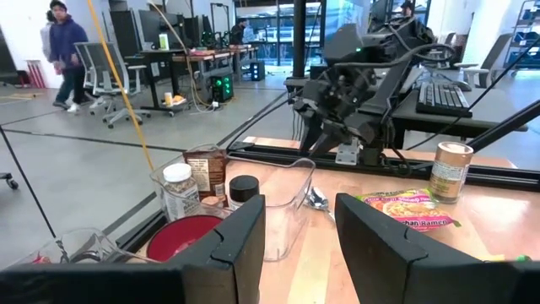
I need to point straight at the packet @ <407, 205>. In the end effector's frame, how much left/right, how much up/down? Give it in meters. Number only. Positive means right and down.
(0.221, 0.185)

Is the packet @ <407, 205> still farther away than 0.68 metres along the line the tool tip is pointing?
Nope

